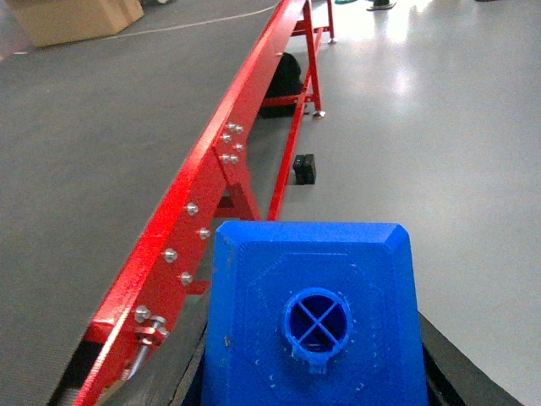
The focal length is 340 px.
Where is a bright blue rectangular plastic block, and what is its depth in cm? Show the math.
Location: (313, 314)
Edges: (210, 313), (417, 313)
Size in the image = 417 − 210 = 207 px
True size ≈ 4.2 cm
Distance from the camera = focal length × true size ÷ size in the image = 340 × 4.2 ÷ 207 = 6.9 cm
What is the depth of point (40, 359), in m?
0.36
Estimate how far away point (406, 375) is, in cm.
6.5
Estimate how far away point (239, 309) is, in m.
0.07
